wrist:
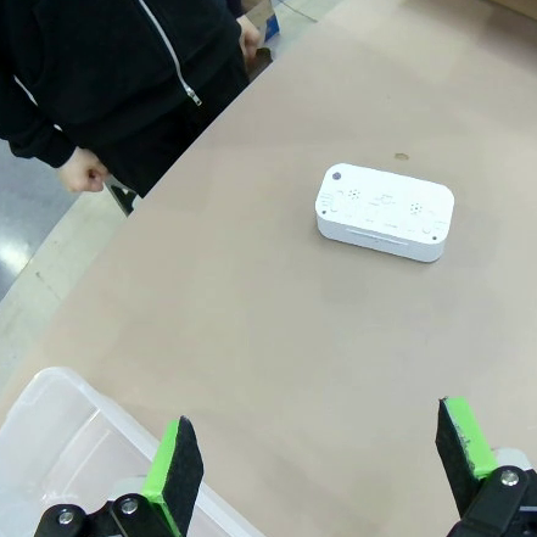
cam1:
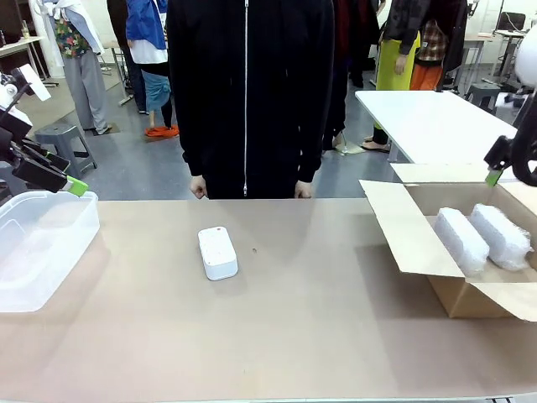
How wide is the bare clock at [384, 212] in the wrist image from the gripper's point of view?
8.2 cm.
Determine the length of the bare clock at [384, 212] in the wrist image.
13.8 cm.
